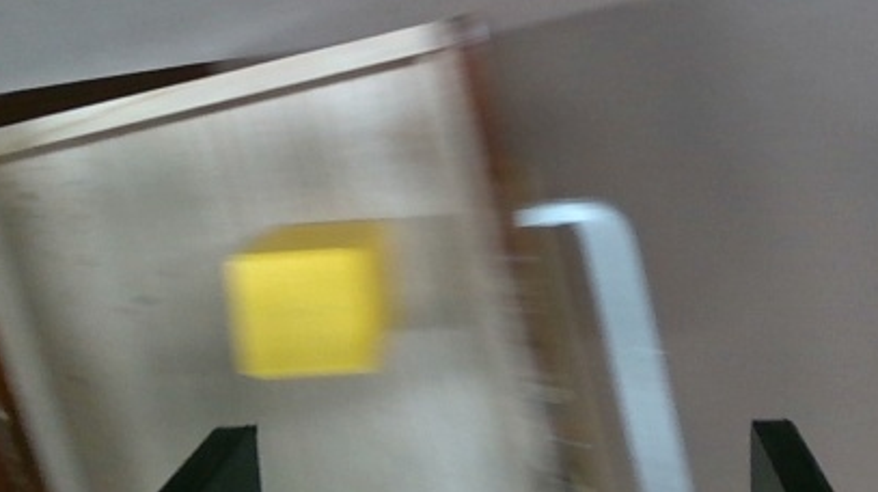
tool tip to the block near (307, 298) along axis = 13.0 centimetres
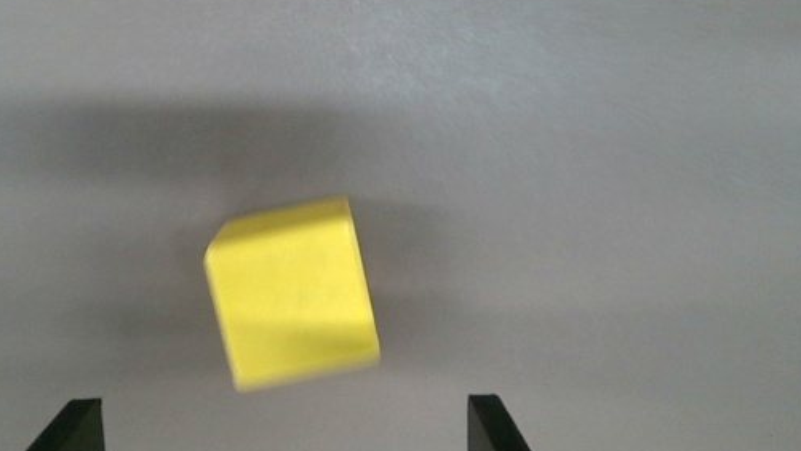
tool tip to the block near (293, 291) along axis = 3.1 centimetres
